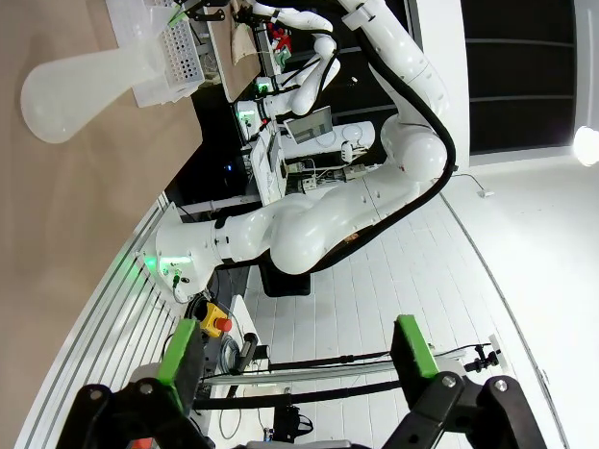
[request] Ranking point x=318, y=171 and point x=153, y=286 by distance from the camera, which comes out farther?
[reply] point x=318, y=171
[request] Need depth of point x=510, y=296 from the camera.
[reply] around 276 cm
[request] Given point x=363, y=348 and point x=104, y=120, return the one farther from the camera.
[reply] point x=363, y=348
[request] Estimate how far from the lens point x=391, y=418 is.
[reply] around 219 cm
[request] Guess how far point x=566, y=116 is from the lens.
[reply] around 414 cm
